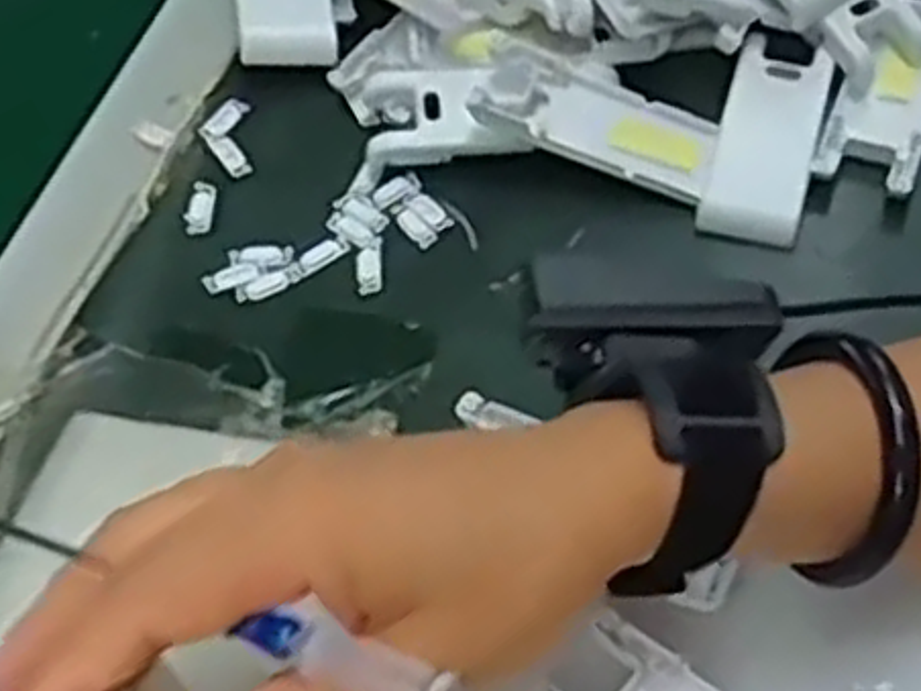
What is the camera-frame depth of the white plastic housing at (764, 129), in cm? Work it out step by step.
Edges: (760, 35), (714, 235)
True span parallel to the image plane ≈ 8.1 cm
Span in the image = sqrt((760 - 714)^2 + (235 - 35)^2) = 205 px
Focal length ≈ 1260 px
Depth = focal length * true span / span in the image = 1260 * 8.1 / 205 = 49.8 cm
